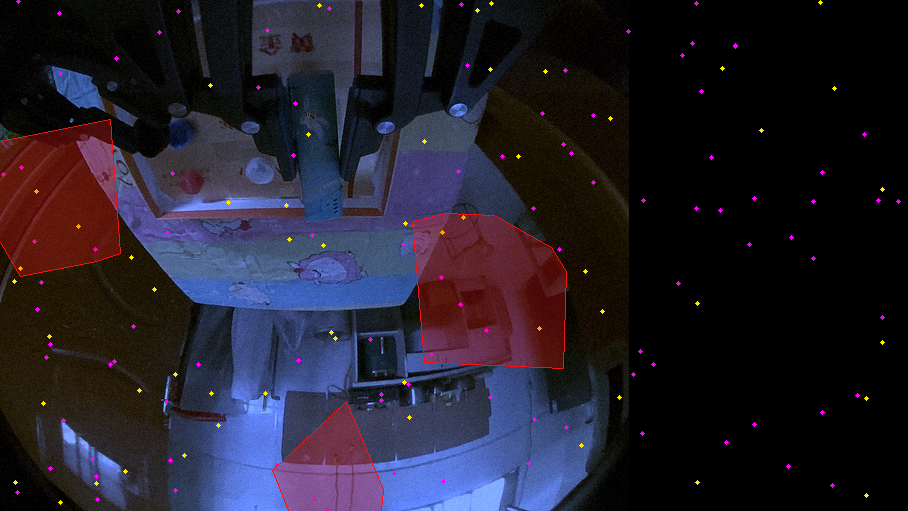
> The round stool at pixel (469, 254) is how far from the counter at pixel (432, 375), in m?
0.81 meters.
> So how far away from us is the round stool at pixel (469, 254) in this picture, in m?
1.01 meters.
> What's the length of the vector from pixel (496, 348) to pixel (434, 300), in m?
0.66 meters.
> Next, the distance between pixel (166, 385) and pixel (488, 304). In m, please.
2.18 meters.
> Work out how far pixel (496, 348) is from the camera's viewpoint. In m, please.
1.26 meters.
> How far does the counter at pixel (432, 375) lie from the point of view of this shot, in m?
1.21 meters.
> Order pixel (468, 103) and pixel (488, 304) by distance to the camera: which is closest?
Pixel (468, 103).
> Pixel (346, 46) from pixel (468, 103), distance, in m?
0.16 meters.
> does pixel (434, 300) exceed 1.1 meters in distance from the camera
Yes.
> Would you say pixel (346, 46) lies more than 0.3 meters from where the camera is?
No.
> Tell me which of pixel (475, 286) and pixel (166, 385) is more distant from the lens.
Pixel (475, 286).
